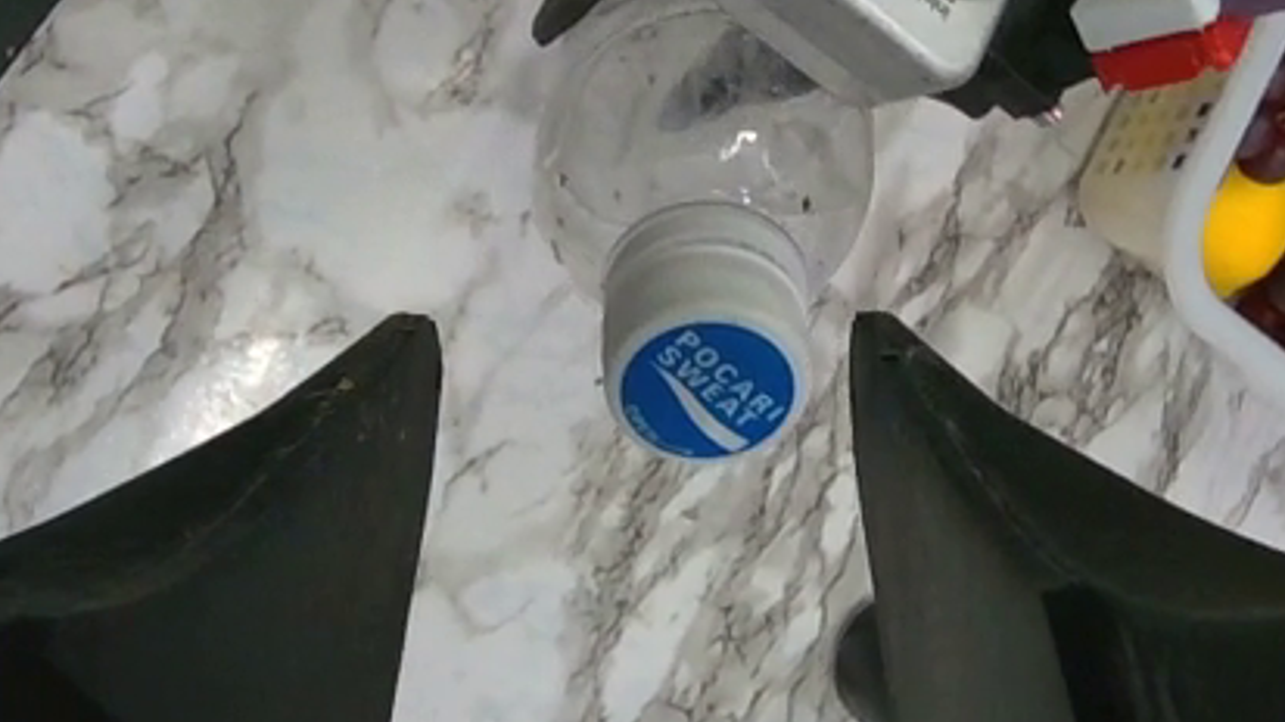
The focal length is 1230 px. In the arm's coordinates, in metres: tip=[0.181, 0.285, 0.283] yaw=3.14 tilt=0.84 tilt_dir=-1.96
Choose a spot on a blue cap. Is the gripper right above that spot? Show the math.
Blue cap: at (704, 371)
Where the gripper would land: (347, 166)
Offset right in the picture ~ 0.015 m
Offset up in the picture ~ -0.009 m
Picture right, in the arm's axes = (cos(yaw), sin(yaw)) = (cos(3.14), sin(3.14)) = (-1.000, 0.002)
Picture up, in the arm's axes = (-sin(yaw), cos(yaw)) = (-0.002, -1.000)
Move = offset right * picture right + offset up * picture up = 0.015 * (-1.000, 0.002) + (-0.009) * (-0.002, -1.000) = (-0.015, 0.009) m
New position = tip + move = (0.181, 0.285) + (-0.015, 0.009) = (0.166, 0.294) m
Distance to move = sqrt((-0.015)**2 + 0.009**2) = 0.017 m
Lined up (within 0.02 m)? 0.017 < 0.02, so yes
